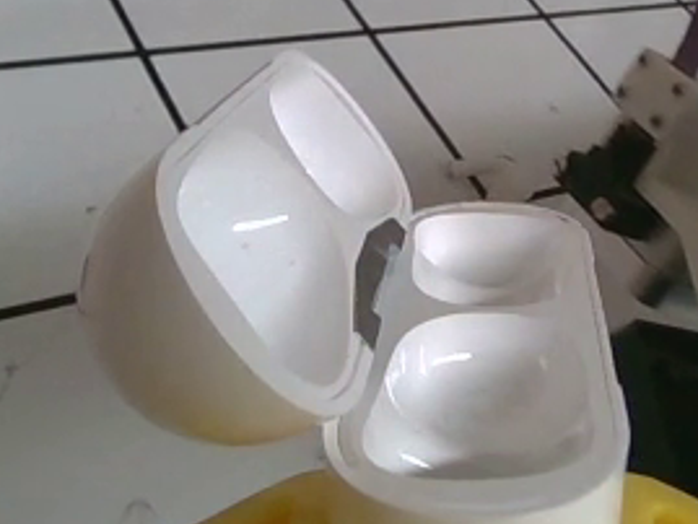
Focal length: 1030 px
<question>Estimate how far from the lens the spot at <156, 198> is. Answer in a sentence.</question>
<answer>The photo places the spot at <156, 198> at a depth of 66 millimeters.</answer>
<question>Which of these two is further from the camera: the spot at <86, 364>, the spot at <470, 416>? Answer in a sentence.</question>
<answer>Between the spot at <86, 364> and the spot at <470, 416>, the greater distance from the camera belongs to the spot at <86, 364>.</answer>
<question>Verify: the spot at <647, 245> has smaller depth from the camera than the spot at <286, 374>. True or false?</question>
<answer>False</answer>
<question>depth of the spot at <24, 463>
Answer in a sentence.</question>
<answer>In this image, the depth of the spot at <24, 463> is roughly 270 millimeters.</answer>
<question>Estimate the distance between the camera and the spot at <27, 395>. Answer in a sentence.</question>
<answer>By my estimate, the spot at <27, 395> is 282 millimeters from the camera.</answer>
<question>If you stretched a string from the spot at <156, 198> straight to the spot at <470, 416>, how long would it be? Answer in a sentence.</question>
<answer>Measured in 3D, the distance from the spot at <156, 198> to the spot at <470, 416> is 27 millimeters.</answer>
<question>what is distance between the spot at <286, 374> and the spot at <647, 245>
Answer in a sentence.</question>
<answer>From the spot at <286, 374> to the spot at <647, 245> it is 187 millimeters.</answer>
